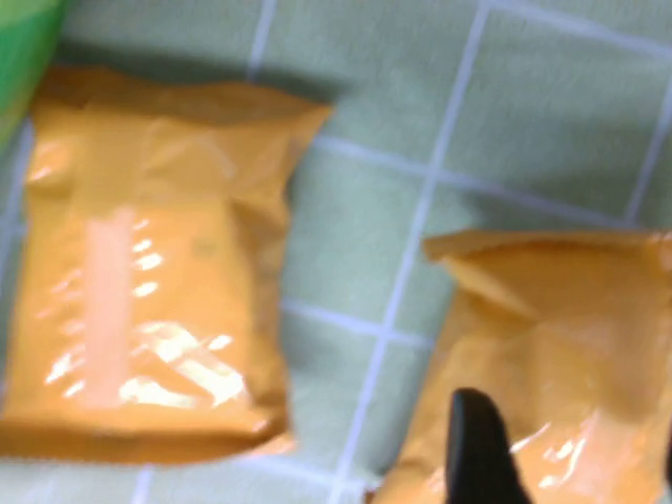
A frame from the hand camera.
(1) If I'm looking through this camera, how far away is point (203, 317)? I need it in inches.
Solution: 5 in
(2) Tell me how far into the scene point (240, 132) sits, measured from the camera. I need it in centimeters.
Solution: 14 cm
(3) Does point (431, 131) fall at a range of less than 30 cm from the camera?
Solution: yes
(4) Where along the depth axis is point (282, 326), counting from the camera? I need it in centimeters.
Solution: 16 cm
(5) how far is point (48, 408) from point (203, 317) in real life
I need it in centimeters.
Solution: 4 cm
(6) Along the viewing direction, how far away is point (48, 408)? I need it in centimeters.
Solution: 15 cm
